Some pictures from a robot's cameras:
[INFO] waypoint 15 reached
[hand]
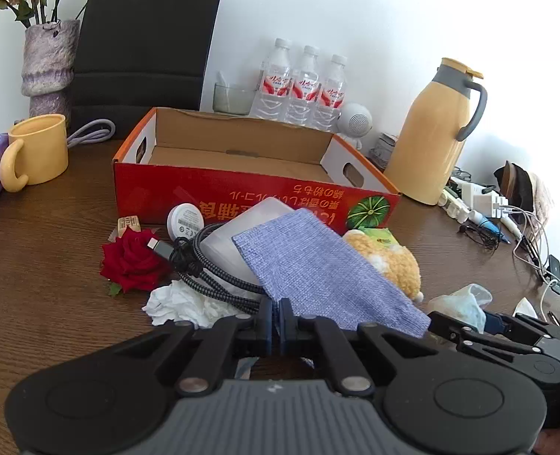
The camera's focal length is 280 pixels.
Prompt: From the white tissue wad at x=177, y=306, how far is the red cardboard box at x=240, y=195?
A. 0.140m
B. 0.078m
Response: A

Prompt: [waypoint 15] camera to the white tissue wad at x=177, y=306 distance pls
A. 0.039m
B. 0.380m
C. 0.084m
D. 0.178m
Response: D

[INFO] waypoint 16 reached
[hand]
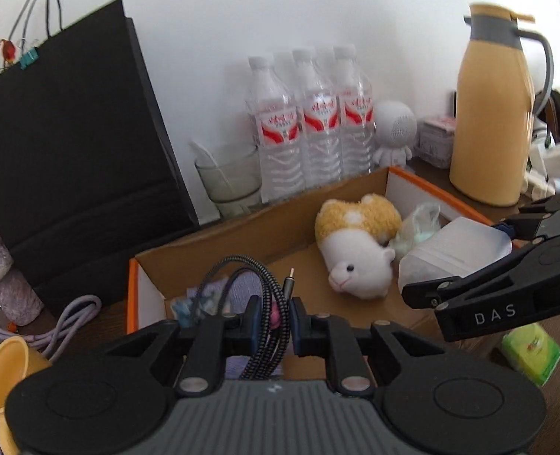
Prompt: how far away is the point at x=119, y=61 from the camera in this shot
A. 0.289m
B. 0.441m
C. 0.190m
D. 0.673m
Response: C

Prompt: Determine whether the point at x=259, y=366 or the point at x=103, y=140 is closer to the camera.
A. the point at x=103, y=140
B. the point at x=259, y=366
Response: B

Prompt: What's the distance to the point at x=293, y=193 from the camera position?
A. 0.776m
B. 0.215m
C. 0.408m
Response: C

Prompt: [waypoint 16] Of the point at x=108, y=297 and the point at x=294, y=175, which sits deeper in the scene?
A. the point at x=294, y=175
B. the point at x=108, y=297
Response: A

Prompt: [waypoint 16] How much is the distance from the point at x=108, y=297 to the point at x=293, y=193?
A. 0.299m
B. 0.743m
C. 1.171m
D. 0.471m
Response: A

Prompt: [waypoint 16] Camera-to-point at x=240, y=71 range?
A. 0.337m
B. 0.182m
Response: A

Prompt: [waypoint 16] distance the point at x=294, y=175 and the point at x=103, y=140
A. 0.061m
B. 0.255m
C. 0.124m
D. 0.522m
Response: B

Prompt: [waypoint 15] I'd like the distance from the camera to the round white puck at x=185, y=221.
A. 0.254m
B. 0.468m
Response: A

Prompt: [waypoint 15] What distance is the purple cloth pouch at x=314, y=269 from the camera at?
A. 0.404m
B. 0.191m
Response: B

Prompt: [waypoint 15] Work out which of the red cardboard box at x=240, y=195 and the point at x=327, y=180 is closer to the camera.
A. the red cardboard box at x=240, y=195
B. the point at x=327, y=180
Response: A

